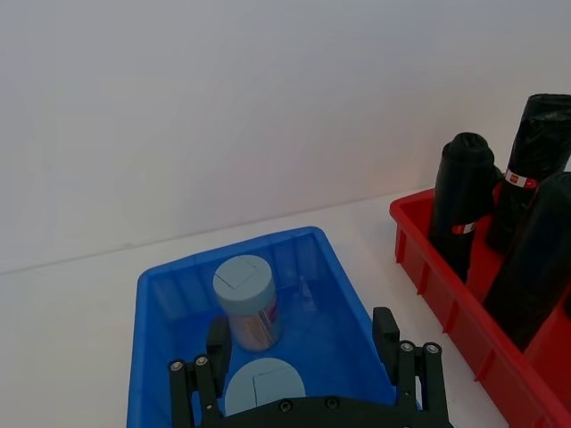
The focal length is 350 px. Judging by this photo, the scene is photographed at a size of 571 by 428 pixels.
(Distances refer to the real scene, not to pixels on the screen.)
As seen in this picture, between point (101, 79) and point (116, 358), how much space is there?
0.265 metres

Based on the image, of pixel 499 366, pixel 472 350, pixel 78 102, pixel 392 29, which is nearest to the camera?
pixel 499 366

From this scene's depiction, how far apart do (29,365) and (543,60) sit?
2.126 feet

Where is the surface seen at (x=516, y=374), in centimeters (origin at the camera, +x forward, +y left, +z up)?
(21.8, -14.4, -10.4)

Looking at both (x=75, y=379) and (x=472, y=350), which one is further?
(x=75, y=379)

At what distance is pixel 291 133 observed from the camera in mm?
411

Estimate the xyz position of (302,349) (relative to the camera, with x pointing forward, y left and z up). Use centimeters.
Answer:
(30.7, -1.4, -12.4)

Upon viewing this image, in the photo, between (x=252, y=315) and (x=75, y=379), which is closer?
(x=252, y=315)

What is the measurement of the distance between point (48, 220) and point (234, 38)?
29.7 cm

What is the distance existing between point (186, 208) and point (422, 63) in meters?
0.324

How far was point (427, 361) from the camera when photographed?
0.151 meters

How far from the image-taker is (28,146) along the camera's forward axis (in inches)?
14.01

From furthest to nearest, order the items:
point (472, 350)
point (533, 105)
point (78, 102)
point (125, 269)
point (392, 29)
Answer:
1. point (125, 269)
2. point (392, 29)
3. point (78, 102)
4. point (533, 105)
5. point (472, 350)

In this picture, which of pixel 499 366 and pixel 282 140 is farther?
pixel 282 140

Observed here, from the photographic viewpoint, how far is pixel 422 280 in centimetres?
33.1

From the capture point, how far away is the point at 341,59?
37.3cm

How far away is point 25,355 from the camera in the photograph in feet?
1.108

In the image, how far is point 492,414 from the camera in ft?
0.855

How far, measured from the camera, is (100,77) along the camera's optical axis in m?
0.333

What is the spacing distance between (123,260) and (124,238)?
0.095 feet

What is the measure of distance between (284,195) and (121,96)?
217mm

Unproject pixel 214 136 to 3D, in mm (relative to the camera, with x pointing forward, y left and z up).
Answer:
(393, 81, 80)

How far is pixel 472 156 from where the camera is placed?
256 mm
